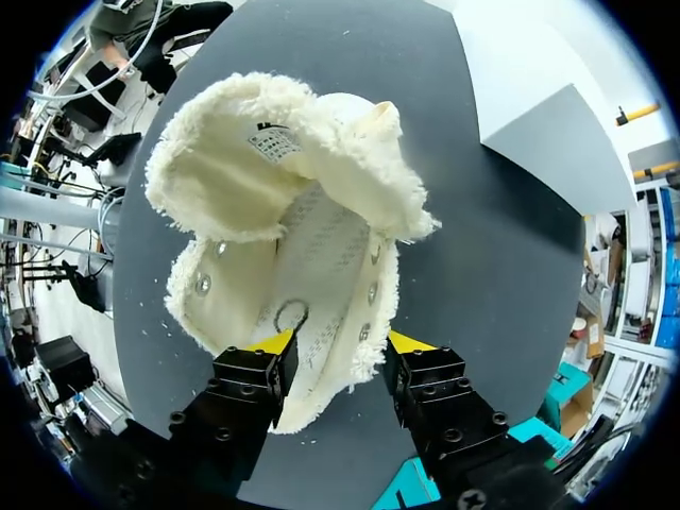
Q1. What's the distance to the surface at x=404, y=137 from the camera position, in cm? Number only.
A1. 18.4

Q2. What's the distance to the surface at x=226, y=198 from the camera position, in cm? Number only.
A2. 7.4

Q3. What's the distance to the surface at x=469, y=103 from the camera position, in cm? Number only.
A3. 19.3

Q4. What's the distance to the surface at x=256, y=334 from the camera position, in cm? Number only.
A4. 15.9

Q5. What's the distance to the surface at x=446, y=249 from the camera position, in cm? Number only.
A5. 18.7

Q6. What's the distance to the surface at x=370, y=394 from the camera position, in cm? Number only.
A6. 17.9

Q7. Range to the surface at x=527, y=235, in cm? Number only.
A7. 19.8

